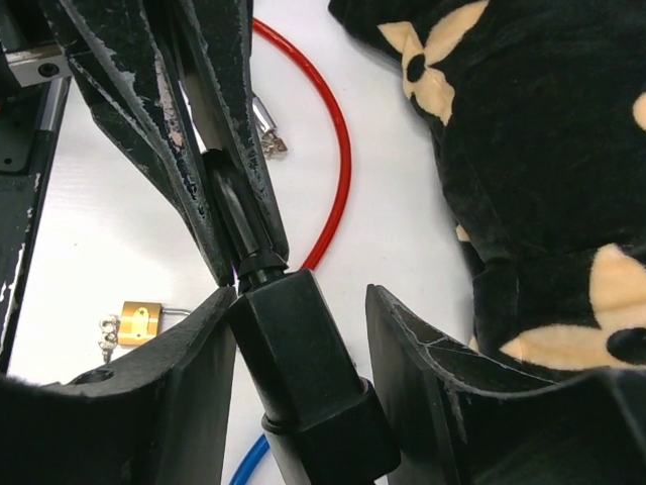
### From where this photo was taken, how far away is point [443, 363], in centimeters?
8.2 cm.

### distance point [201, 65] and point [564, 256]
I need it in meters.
0.342 m.

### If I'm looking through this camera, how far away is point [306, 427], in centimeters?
9.4 cm.

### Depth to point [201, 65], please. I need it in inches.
4.0 in.

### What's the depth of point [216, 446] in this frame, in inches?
4.2 in.

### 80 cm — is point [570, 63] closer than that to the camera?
Yes.

